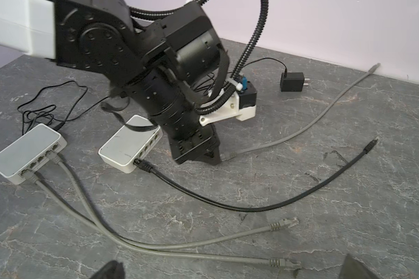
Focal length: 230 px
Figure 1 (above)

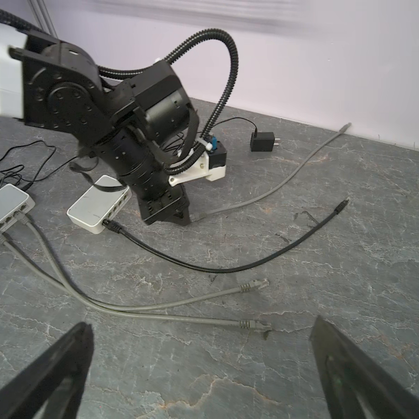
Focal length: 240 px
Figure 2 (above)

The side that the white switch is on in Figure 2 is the left.
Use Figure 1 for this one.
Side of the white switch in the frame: left.
